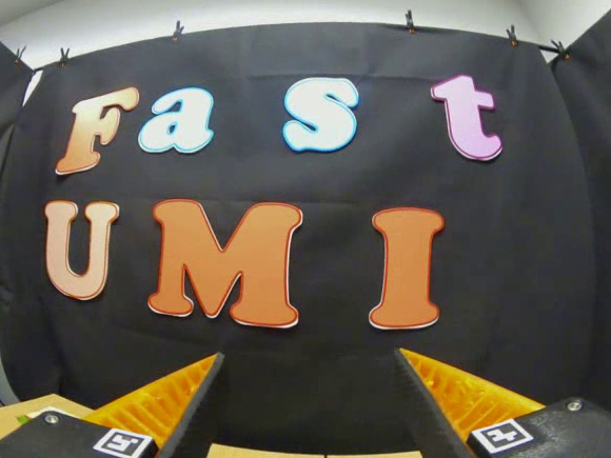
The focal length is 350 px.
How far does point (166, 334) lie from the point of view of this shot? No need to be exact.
29 in.
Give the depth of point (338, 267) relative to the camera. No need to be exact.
27 in.
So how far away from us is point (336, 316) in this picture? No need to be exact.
27 in.
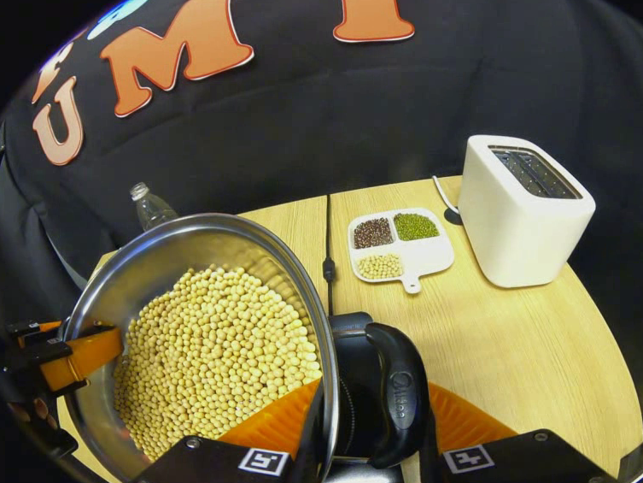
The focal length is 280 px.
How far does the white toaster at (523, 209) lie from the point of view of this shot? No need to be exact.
9 in.
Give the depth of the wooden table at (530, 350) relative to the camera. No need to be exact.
9 in.
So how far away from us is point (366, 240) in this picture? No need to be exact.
18 in.
